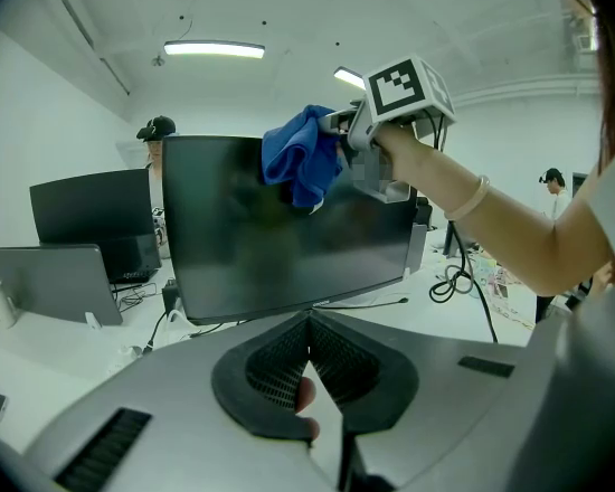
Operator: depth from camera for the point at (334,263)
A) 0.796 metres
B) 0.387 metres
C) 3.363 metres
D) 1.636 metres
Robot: B)
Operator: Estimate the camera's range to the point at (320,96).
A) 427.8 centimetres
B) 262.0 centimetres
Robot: B)
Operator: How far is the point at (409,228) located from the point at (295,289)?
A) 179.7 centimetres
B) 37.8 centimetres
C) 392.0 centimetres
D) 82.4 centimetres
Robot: B)
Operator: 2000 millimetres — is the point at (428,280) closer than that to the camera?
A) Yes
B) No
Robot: A)
